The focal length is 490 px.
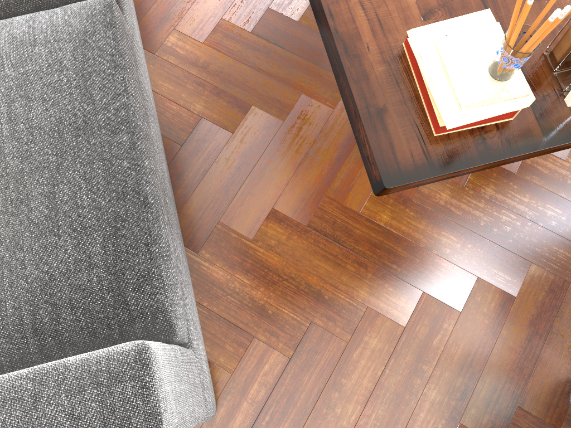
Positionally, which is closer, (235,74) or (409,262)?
(409,262)

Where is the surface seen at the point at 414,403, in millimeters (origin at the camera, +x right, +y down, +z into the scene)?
(396, 550, 1518)

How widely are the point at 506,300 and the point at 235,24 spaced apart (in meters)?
1.41

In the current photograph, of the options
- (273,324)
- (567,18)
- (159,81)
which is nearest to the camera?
(567,18)

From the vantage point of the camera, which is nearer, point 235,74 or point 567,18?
point 567,18

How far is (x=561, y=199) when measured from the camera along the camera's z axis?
1.70m

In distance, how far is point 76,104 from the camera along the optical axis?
4.58 feet

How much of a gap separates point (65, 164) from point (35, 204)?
131mm

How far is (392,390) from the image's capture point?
1529 mm

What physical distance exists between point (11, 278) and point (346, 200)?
1.04 meters

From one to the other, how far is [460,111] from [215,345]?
1.05 m

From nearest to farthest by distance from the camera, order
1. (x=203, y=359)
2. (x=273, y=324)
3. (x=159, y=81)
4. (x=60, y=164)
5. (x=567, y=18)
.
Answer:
1. (x=567, y=18)
2. (x=60, y=164)
3. (x=203, y=359)
4. (x=273, y=324)
5. (x=159, y=81)

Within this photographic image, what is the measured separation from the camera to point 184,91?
6.05ft

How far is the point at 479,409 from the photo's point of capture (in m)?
1.51

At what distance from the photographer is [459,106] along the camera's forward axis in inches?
35.1

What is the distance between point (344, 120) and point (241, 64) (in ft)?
1.48

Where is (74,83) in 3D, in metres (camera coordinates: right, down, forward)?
(-0.60, -0.41, 1.42)

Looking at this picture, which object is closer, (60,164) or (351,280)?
(60,164)

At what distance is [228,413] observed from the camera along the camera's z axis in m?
1.52

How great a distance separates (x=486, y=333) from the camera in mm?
1576

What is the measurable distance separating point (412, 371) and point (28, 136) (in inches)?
52.1

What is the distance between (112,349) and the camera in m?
0.95

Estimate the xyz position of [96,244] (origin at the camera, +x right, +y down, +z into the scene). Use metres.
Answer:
(-0.49, 0.05, 1.28)
